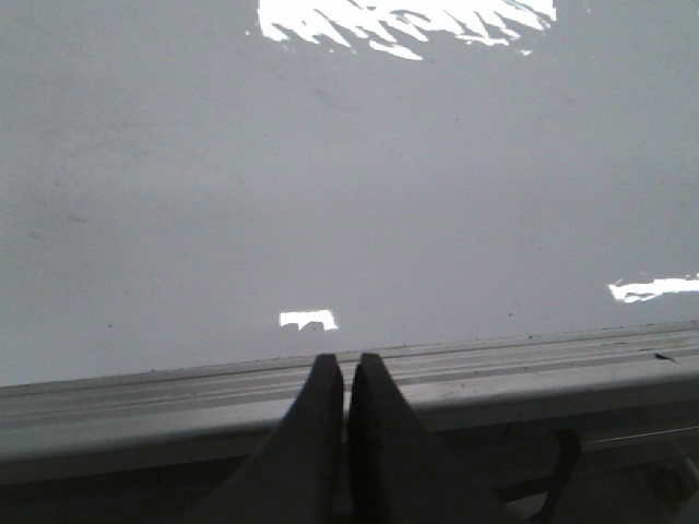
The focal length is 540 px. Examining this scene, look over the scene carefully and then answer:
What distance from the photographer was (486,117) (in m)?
0.246

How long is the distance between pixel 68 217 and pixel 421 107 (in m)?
0.148

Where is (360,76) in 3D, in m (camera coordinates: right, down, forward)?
(0.005, -0.071, 0.233)

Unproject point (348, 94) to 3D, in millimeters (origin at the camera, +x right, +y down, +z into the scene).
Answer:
(0, -62, 229)

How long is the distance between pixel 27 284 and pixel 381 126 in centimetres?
14.6

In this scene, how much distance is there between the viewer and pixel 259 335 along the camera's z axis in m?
0.197

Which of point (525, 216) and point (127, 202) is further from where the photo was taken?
point (525, 216)

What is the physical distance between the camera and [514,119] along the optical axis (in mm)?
250

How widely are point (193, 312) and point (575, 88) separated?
0.664 ft

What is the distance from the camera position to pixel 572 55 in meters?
0.262

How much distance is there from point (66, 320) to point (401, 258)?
12.4cm

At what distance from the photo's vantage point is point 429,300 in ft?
0.715

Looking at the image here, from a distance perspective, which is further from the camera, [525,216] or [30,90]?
[525,216]

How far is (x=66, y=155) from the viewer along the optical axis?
199 millimetres

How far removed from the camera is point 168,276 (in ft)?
0.641

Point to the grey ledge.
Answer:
(143, 405)

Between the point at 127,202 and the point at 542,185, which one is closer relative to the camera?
the point at 127,202

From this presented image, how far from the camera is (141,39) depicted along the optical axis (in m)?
0.212
